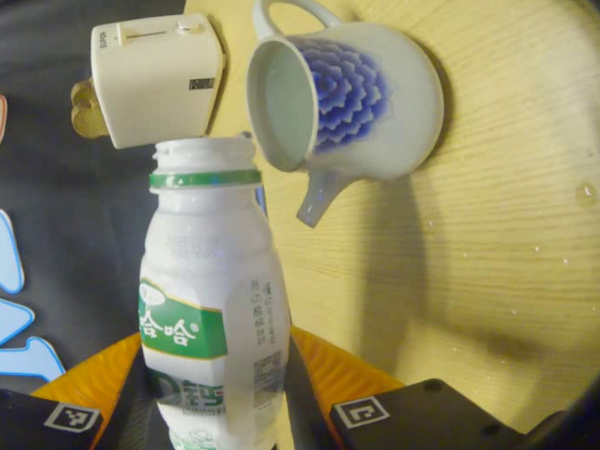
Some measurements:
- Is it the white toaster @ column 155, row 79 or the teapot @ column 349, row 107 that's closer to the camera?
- Should be the teapot.
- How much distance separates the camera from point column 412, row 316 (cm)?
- Maybe 21.6 centimeters.
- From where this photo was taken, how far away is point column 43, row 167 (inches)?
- About 14.9 inches from the camera.
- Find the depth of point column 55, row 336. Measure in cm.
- It's about 36.0 centimeters away.
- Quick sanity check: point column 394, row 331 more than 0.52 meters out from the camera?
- No
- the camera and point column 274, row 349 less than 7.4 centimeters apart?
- No
